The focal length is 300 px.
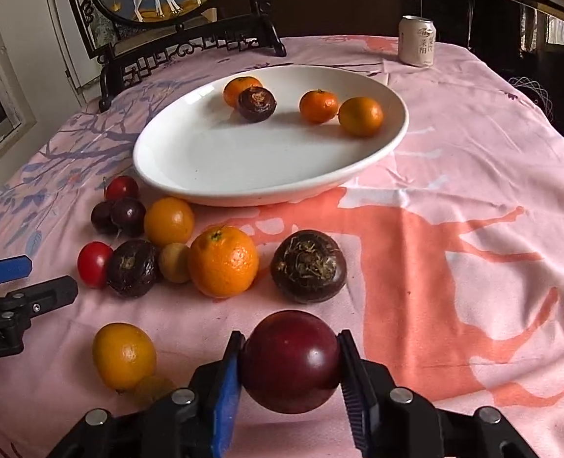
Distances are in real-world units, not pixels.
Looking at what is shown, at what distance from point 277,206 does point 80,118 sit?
56.5 centimetres

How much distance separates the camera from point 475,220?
0.181 m

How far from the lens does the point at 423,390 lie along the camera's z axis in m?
0.116

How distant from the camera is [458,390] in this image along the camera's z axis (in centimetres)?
11.2

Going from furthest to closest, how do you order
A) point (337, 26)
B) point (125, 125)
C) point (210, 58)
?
1. point (337, 26)
2. point (210, 58)
3. point (125, 125)

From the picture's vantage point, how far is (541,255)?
0.148m

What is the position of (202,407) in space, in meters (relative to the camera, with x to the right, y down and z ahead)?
(-0.022, 0.048, 0.069)

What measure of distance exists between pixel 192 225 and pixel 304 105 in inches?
6.31

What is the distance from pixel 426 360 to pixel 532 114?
380 mm

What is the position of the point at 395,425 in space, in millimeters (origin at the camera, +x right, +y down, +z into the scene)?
(29, 50, 62)

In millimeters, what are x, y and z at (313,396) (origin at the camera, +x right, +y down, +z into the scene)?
(11, 57, 91)

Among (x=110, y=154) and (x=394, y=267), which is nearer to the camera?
(x=394, y=267)

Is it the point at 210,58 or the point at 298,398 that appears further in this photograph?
the point at 210,58

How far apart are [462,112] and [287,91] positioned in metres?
0.209

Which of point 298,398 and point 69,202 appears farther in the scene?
point 69,202

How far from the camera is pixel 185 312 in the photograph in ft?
0.550

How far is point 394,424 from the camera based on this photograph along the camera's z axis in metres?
0.062

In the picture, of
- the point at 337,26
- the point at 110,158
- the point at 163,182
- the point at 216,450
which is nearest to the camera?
the point at 216,450

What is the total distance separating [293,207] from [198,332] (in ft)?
0.352

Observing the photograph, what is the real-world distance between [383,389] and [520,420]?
92 millimetres

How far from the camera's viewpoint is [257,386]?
0.094 m

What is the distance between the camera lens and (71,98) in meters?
1.150

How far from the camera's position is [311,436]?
0.109m
